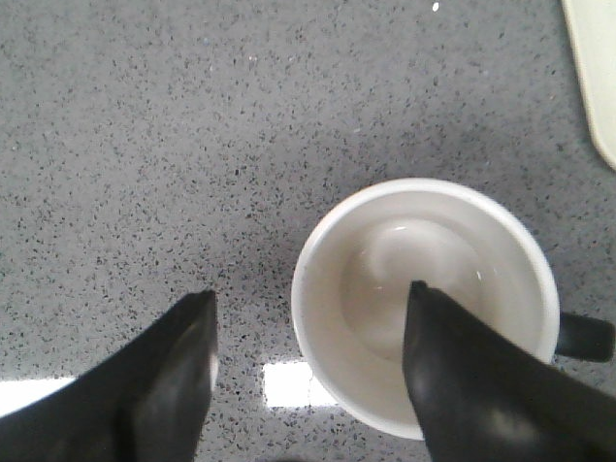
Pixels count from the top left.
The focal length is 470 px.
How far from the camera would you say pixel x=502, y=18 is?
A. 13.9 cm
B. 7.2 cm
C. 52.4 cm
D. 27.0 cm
D.
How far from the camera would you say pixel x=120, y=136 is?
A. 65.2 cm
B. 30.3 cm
B.
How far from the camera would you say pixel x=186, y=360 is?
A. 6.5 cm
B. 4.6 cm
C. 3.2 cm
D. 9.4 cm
D.
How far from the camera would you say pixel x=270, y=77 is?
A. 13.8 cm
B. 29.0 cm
B.
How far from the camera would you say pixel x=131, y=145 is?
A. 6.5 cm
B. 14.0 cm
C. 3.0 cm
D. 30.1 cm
D.
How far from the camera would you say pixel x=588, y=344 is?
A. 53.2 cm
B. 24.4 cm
B.
